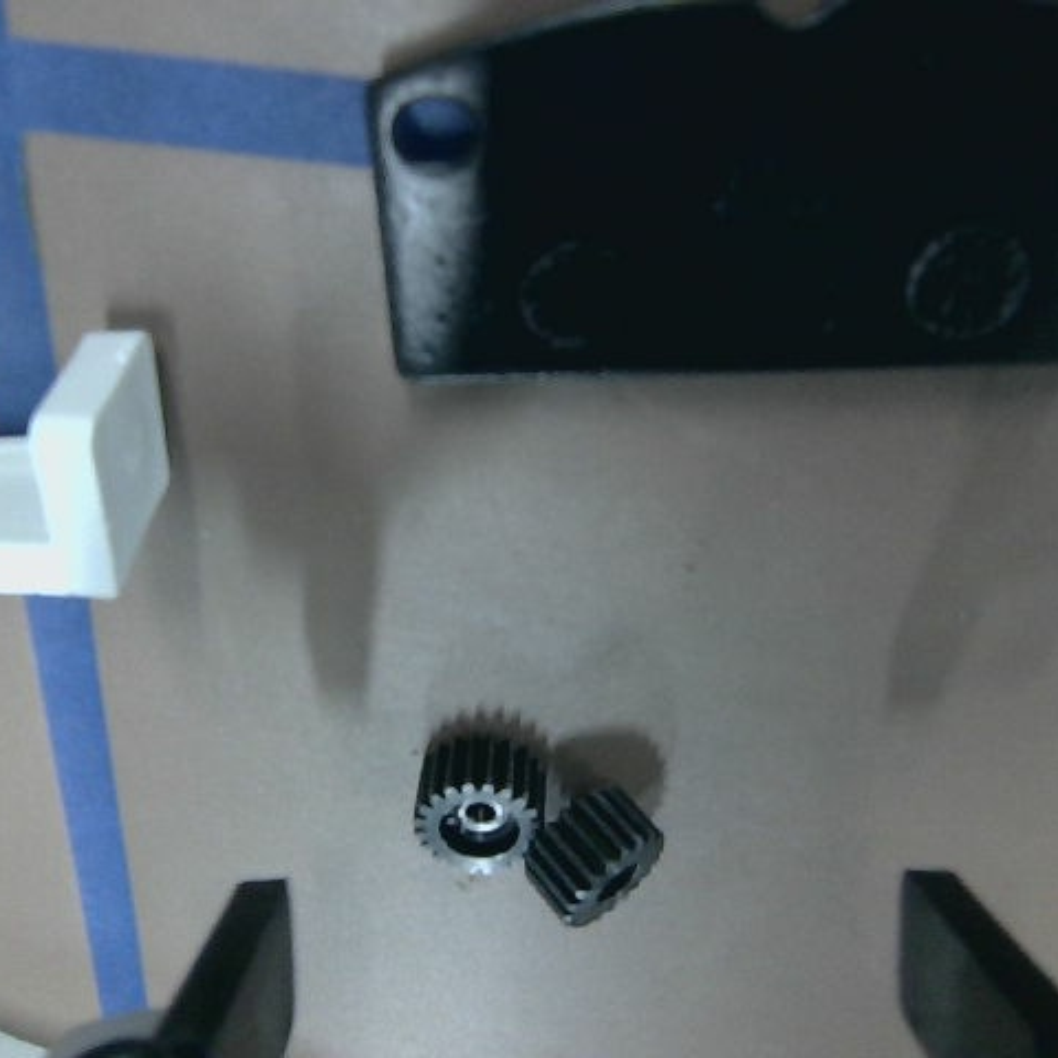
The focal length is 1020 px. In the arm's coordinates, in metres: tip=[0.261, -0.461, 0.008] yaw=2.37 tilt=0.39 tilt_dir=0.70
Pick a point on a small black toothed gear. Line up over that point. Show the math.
Small black toothed gear: at (486, 814)
Spot straight below the gripper: (589, 885)
Error right in the picture ≈ -0.017 m
Error up in the picture ≈ 0.006 m
Picture right, in the arm's axes = (cos(yaw), sin(yaw)) = (cos(2.37), sin(2.37)) = (-0.717, 0.697)
Picture up, in the arm's axes = (-sin(yaw), cos(yaw)) = (-0.697, -0.717)
Move = error right · picture right + error up · picture up = -0.017 · (-0.717, 0.697) + 0.006 · (-0.697, -0.717) = (0.008, -0.016) m
Target = tip + move = (0.261, -0.461) + (0.008, -0.016) = (0.269, -0.477) m
Distance to move = √(0.008² + (-0.016)²) = 0.018 m
Already lined up (within 0.02 m)? 0.018 < 0.02, so yes
